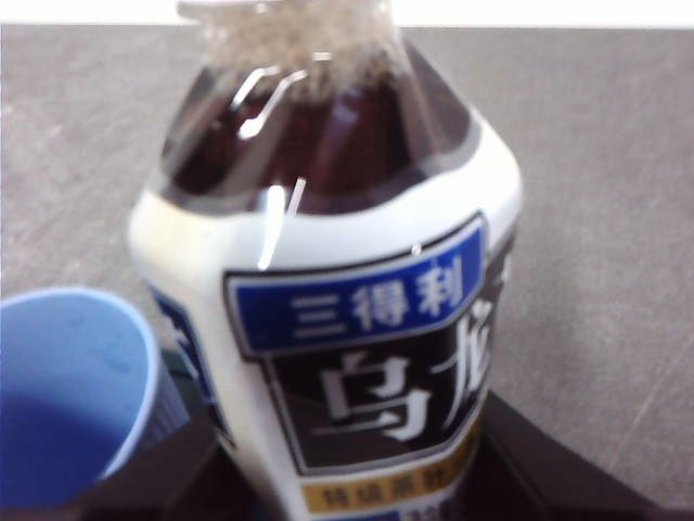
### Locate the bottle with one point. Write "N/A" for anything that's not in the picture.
(347, 304)

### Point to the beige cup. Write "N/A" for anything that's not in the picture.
N/A

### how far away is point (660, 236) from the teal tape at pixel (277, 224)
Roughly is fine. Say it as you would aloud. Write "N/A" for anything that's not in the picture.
N/A

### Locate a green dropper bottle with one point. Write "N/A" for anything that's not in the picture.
N/A

